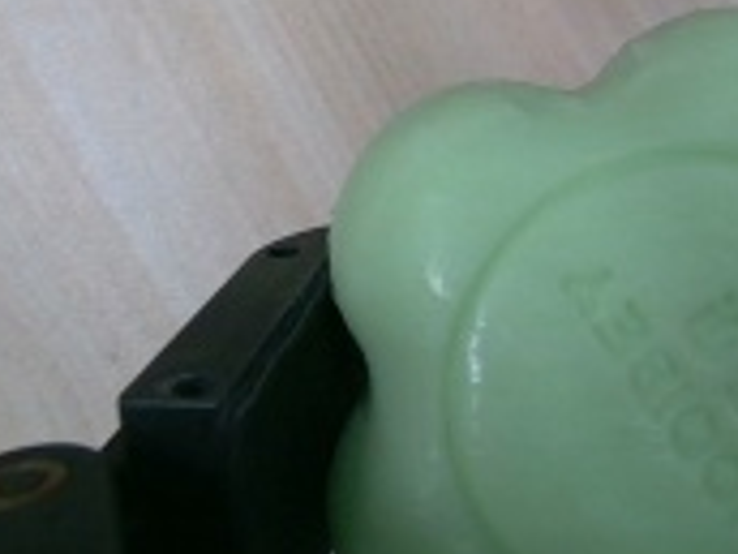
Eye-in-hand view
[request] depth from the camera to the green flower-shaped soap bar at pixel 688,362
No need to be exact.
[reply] That's 7cm.
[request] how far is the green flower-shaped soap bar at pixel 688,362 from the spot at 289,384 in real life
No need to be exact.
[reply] 3cm or so.
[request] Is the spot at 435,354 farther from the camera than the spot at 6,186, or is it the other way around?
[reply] The spot at 6,186 is the more distant one.
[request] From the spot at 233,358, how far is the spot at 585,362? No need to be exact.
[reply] roughly 3cm
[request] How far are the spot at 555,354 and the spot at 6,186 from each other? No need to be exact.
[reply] Estimated: 13cm.
